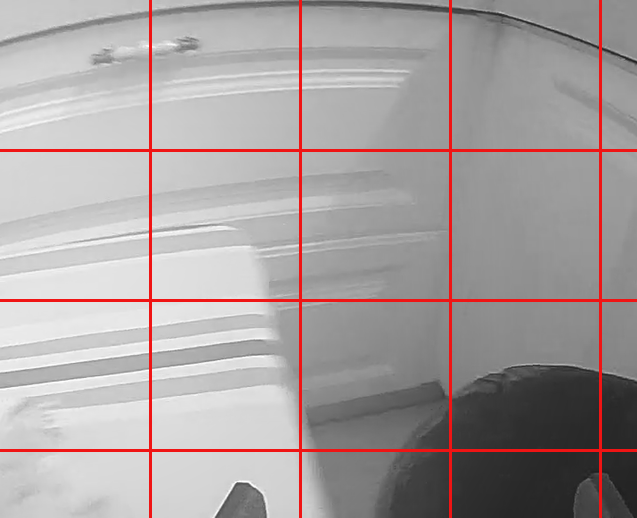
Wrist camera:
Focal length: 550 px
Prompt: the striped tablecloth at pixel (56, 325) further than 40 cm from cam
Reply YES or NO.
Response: NO

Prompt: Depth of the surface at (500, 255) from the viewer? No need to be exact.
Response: 69 cm

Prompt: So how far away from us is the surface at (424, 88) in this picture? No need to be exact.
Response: 65 cm

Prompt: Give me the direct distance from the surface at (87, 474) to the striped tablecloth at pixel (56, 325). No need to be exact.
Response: 11 cm

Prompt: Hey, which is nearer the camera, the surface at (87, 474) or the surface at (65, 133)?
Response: the surface at (87, 474)

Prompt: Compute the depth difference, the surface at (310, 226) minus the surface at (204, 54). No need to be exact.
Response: 15 cm

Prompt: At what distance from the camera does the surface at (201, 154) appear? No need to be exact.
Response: 64 cm

